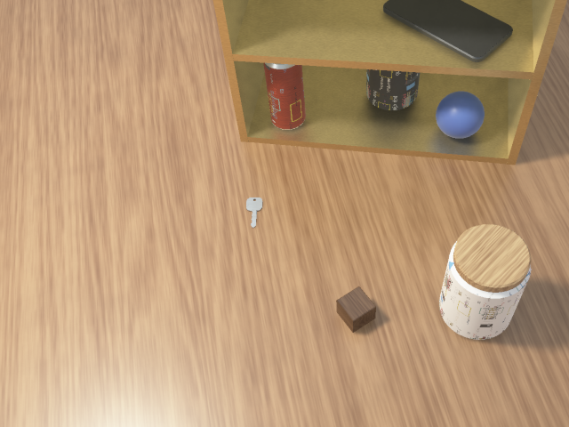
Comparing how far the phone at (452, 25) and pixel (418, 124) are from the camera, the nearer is the phone at (452, 25).
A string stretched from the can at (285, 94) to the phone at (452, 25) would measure 24 cm.
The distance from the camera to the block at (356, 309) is 87 cm.
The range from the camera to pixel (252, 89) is 106 cm.
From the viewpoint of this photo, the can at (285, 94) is 100 cm away.
